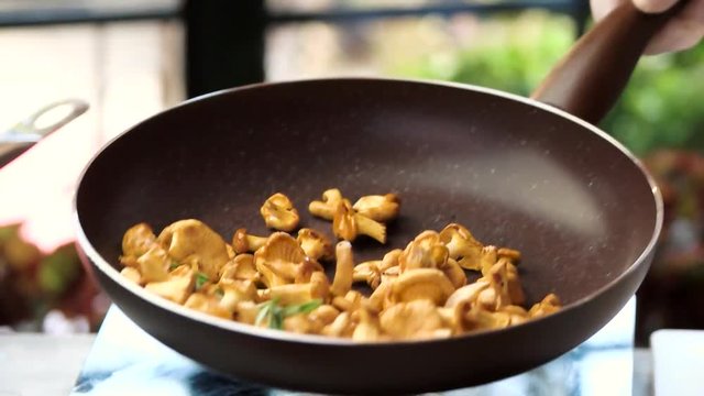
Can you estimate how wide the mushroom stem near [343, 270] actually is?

~0.009 metres

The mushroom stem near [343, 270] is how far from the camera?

~0.904 metres

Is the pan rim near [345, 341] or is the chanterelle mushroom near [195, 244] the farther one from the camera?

the chanterelle mushroom

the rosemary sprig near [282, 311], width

~0.014 metres

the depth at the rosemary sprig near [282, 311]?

~0.838 metres

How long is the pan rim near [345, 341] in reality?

~0.255 metres

